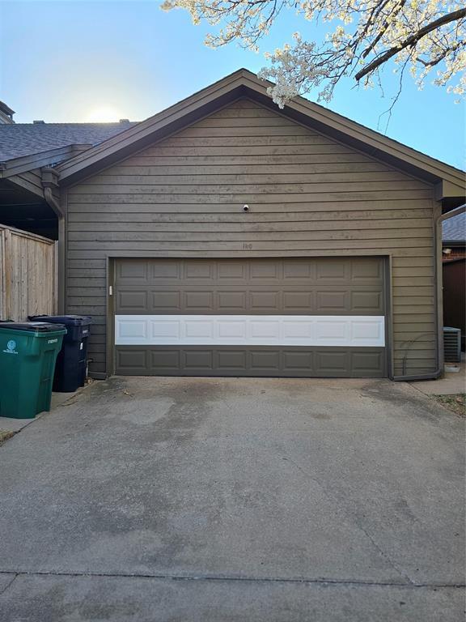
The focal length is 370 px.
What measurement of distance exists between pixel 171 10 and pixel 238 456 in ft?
18.5

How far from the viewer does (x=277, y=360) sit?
6414mm

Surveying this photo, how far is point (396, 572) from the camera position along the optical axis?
202 centimetres

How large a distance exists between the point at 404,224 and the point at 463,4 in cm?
294

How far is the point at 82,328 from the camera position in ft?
18.2

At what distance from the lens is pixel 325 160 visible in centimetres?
629

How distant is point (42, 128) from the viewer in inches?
352

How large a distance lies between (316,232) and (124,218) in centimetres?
327

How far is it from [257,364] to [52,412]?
3236 millimetres

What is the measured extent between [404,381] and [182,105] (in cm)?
577

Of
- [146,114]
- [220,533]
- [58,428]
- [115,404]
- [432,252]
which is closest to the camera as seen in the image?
[220,533]

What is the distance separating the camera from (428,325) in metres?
6.27

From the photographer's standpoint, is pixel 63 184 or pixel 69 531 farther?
pixel 63 184

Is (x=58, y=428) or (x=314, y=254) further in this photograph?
(x=314, y=254)

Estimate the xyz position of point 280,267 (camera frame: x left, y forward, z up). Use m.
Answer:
(-0.82, 6.44, 0.75)

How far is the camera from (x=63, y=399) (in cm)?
516

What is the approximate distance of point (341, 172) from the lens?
20.6ft

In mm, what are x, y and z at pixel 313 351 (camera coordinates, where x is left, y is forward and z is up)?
(-1377, 6387, -685)

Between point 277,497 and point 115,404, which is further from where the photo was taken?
point 115,404

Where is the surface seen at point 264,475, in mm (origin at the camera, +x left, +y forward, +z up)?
(-257, 3080, -1358)

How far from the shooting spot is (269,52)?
207 inches

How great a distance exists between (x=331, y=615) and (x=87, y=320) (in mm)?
4959

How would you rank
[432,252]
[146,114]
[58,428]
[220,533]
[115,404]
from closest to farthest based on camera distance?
[220,533] < [58,428] < [115,404] < [432,252] < [146,114]
